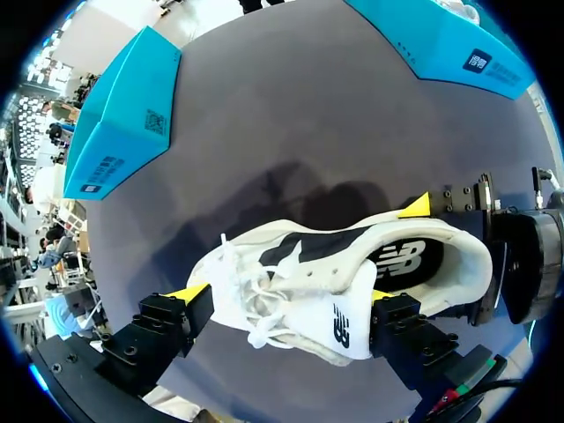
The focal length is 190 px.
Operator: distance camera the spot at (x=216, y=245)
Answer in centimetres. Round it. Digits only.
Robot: 23
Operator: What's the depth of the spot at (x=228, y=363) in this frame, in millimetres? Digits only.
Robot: 236
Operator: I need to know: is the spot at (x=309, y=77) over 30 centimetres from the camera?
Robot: No
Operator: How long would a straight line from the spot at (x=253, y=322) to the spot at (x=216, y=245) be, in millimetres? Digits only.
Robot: 130
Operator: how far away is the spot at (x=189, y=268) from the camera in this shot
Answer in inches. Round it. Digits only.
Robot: 10
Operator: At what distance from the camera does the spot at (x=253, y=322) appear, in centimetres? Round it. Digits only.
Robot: 13
